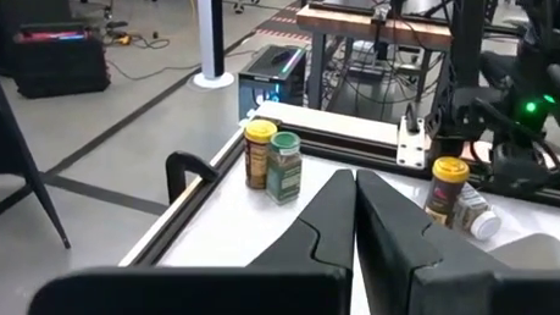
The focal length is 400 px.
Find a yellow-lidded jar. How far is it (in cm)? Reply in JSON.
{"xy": [260, 128], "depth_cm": 61.3}
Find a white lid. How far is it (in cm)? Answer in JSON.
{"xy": [484, 226], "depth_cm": 57.3}
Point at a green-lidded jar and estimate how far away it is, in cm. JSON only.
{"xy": [284, 165], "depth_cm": 58.9}
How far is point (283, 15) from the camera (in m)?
4.85
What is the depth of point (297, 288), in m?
0.03
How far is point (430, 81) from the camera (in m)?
2.68
